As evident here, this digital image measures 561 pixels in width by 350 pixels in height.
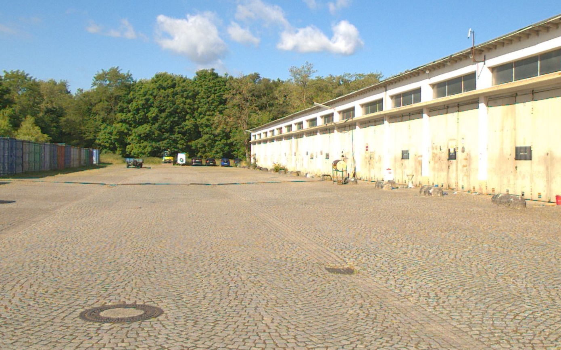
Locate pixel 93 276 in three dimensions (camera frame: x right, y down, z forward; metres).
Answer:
(-2.38, 1.24, 8.42)

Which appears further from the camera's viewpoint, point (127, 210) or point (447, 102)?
point (447, 102)

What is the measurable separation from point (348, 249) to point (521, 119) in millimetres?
14035

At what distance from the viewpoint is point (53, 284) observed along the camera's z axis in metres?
7.89

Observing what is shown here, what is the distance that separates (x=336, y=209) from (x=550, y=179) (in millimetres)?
7538

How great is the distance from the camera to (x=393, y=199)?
73.8ft

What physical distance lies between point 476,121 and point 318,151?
29042 mm

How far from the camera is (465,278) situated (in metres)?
8.63

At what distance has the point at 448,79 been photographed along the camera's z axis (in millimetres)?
29391

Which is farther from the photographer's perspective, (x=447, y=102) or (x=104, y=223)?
(x=447, y=102)

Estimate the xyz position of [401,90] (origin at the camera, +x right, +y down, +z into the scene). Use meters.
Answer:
(6.54, -4.35, 34.97)

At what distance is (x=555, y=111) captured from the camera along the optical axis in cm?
2097

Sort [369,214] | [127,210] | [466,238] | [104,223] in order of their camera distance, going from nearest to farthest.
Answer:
[466,238], [104,223], [369,214], [127,210]

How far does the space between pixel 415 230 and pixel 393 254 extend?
3.31m

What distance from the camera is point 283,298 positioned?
285 inches

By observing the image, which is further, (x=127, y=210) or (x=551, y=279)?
(x=127, y=210)

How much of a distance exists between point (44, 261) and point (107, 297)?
3.31 meters

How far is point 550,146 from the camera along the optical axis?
21.2 m

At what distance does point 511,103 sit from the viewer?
23.6 meters

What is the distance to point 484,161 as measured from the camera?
25578 millimetres

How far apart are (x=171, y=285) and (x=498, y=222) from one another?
9.60 meters

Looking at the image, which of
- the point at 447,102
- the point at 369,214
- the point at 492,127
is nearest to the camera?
the point at 369,214

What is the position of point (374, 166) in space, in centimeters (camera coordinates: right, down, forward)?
(583, -47, 4024)
